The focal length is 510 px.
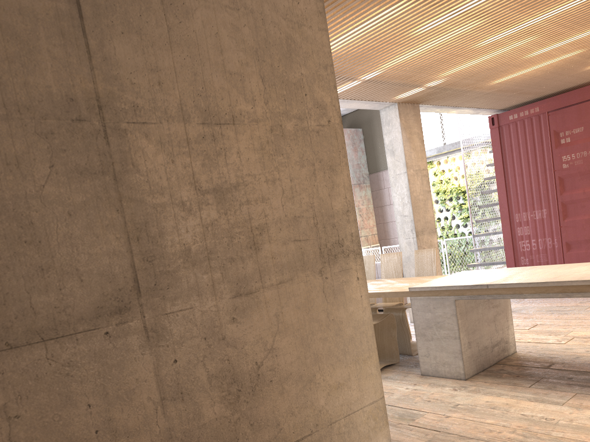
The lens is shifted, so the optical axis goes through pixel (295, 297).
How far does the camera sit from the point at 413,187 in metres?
7.46

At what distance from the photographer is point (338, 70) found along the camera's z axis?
5.35m

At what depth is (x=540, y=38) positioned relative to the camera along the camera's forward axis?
17.9 feet

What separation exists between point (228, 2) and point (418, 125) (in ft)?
17.3

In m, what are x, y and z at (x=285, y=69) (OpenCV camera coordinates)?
(-0.06, -1.40, 3.11)

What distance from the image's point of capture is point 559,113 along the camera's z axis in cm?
837

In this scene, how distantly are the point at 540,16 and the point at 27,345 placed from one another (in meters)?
5.23

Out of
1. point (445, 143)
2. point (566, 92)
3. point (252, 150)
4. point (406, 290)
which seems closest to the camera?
point (252, 150)

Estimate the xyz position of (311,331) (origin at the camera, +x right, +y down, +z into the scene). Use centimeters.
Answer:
(11, 22, 321)

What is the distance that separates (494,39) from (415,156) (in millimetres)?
2354

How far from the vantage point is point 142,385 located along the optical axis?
249 cm

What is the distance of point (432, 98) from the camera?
7.39 metres

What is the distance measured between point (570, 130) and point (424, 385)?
6.00 m

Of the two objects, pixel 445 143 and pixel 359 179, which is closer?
pixel 445 143

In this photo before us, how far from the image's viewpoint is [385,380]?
17.1 feet

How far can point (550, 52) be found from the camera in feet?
19.8

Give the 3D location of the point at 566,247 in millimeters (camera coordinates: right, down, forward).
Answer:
(4681, -860, 8706)

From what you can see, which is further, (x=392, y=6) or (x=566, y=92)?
(x=566, y=92)

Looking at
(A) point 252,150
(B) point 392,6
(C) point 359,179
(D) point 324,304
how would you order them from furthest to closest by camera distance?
1. (C) point 359,179
2. (B) point 392,6
3. (D) point 324,304
4. (A) point 252,150

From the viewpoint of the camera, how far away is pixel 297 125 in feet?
10.4

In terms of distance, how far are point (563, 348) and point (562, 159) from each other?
15.1 feet

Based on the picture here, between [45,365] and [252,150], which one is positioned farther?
[252,150]

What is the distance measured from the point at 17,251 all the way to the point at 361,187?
545 inches
